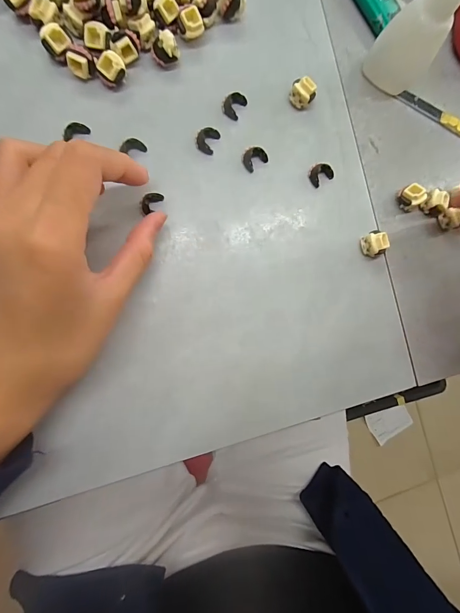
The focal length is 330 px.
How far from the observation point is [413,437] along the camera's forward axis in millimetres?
1029

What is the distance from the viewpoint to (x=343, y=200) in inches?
8.92

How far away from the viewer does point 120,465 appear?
0.191 meters

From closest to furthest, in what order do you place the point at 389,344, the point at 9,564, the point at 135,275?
the point at 135,275, the point at 389,344, the point at 9,564

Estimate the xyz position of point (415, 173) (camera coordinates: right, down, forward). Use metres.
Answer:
(0.134, -0.096, 0.237)

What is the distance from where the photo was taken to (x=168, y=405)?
202 millimetres

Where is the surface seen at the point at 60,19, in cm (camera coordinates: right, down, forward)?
(-10.0, -17.0, 19.4)

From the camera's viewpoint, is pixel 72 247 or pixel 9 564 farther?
pixel 9 564

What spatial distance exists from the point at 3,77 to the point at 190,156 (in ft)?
0.386

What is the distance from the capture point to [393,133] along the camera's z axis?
9.25 inches

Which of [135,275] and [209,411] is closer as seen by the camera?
[135,275]

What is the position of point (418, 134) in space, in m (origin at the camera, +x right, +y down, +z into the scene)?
(0.137, -0.125, 0.239)

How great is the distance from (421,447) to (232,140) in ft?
3.757

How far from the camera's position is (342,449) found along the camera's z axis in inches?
16.37

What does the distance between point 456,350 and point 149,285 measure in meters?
0.217

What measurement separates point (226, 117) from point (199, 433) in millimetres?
204

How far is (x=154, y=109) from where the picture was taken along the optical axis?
207 millimetres

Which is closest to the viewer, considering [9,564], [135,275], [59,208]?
[59,208]

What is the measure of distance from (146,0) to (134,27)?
15mm

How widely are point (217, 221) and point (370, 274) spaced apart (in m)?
0.112

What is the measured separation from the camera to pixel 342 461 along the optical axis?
41.3cm

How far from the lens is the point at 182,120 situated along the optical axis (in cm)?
21.0
